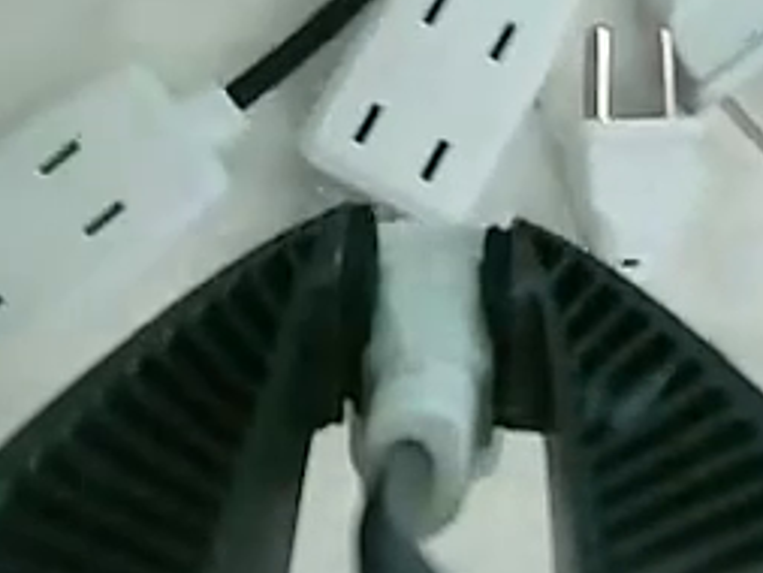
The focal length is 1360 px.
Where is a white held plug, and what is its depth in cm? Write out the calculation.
Pixel: (417, 384)
Edge pixels: (362, 375), (491, 386)
Size in pixels = √((491 − 362)² + (386 − 375)²) = 129 px
Physical size ≈ 1.2 cm
Distance from the camera = focal length × physical size / size in pixels = 1360 × 1.2 / 129 = 12.7 cm
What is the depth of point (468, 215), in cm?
21.0
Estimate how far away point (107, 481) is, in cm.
9.4
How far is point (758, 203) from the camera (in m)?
0.233
